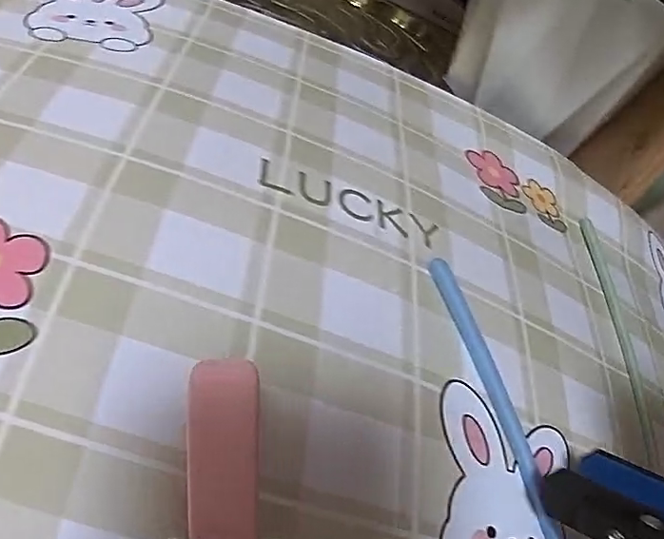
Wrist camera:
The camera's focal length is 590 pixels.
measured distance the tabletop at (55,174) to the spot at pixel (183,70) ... 11.0cm
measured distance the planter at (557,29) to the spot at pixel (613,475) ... 30.4cm
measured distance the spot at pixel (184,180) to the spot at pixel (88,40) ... 11.7cm
